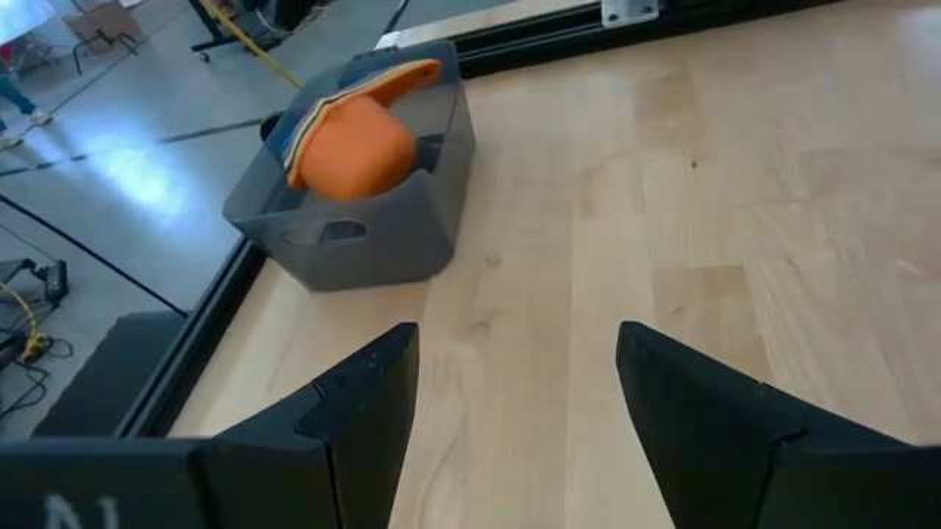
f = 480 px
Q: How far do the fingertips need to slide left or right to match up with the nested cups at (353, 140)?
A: Left: 9.4 cm.
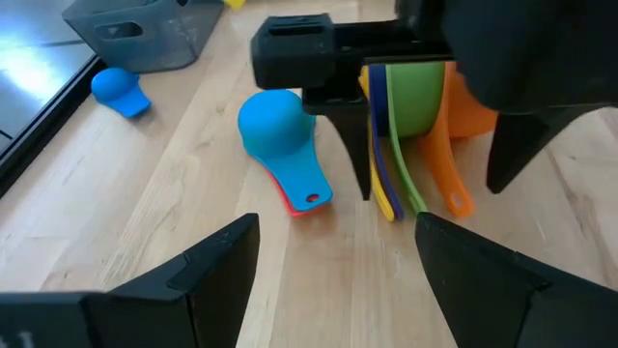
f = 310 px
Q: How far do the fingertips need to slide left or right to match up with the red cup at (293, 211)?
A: Left: 2.4 cm.
